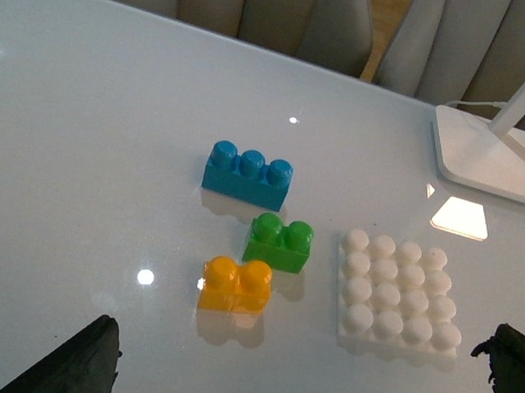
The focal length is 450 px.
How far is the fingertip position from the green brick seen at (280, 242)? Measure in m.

Roughly 0.350 meters.

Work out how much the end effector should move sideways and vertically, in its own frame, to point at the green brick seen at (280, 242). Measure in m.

0.013 meters right, 0.159 meters down.

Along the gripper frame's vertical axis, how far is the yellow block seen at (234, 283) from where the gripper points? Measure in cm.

16.5 centimeters down.

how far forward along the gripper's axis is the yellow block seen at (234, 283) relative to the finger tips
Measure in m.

Roughly 0.252 meters.

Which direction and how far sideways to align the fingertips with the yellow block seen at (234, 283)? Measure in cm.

3.1 centimeters left.

